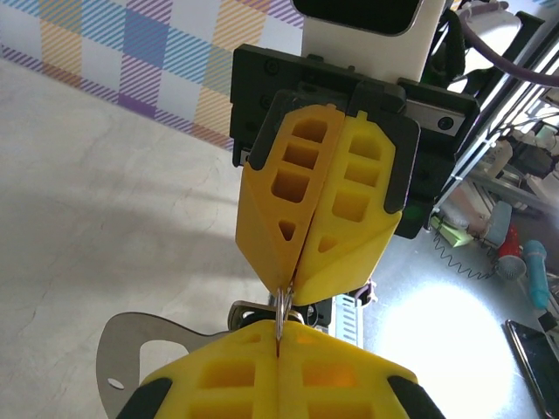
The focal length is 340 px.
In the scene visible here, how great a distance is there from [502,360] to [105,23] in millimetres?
939

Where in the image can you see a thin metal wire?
(279, 316)

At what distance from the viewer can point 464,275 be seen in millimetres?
668

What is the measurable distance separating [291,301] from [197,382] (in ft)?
0.116

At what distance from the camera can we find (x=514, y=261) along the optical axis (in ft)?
2.287

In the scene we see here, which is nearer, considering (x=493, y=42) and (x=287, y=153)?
(x=287, y=153)

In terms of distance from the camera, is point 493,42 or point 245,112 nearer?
point 245,112

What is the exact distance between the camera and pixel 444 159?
5.71 inches

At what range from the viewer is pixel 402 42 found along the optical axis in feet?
0.415

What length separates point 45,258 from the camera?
0.395 metres

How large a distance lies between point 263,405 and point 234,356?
0.017m

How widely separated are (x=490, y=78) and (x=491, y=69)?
0.021 m

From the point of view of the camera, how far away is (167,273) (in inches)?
17.28

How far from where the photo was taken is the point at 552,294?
71.3 cm

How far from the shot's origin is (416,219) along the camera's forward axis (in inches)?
6.31

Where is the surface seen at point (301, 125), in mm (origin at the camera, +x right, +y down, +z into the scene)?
(9, -28, 114)

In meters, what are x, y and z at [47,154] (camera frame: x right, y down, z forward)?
(-0.347, -0.085, 0.520)

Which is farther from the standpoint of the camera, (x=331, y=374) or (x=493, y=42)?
(x=493, y=42)
